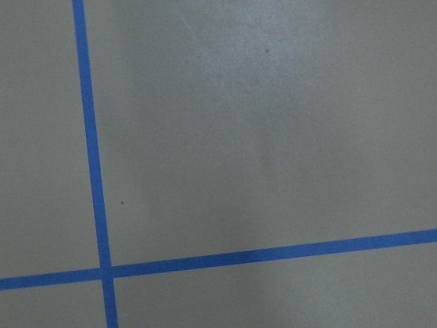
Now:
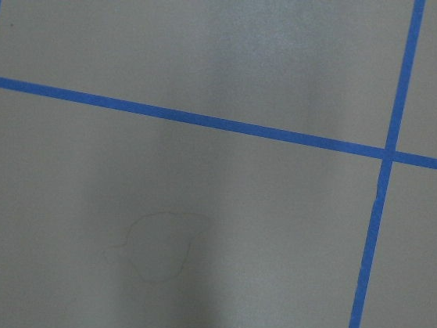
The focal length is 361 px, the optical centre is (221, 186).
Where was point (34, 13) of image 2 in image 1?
[141, 181]
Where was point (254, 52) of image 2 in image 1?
[407, 144]
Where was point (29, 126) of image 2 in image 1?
[176, 308]
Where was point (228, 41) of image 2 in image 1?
[372, 141]
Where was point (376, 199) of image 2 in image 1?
out of view
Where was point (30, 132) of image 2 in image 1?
[180, 315]
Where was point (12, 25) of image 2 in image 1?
[121, 202]
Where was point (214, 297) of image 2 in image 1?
out of view
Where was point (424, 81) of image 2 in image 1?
out of view
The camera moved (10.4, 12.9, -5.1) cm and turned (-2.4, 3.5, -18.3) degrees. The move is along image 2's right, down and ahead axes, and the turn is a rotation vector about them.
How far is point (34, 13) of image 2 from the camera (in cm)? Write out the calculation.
In image 1: (141, 181)
Lens distortion: small
With the camera's turn undone = (141, 181) rotated by (2.4, -3.5, 18.3) degrees = (126, 137)
Parallax in y = 137 - 13 = 124 px
Pixels from centre = 137 - 186 = -49 px
Depth = (focal length * move down - pixels from centre * move ahead) / parallax = (361 * 12.9 - (-49) * (-5.1)) / 124 = (4656.9 - 249.9) / 124 = 4407 / 124 = 35.5 cm
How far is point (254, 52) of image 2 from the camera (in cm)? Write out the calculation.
In image 1: (407, 144)
Lens distortion: small
With the camera's turn undone = (407, 144) rotated by (2.4, -3.5, 18.3) degrees = (387, 186)
Parallax in y = 186 - 52 = 134 px
Pixels from centre = 186 - 186 = 0 px
Depth = (focal length * move down - pixels from centre * move ahead) / parallax = (361 * 12.9 - 0 * (-5.1)) / 134 = (4656.9 - 0) / 134 = 4656.9 / 134 = 34.8 cm
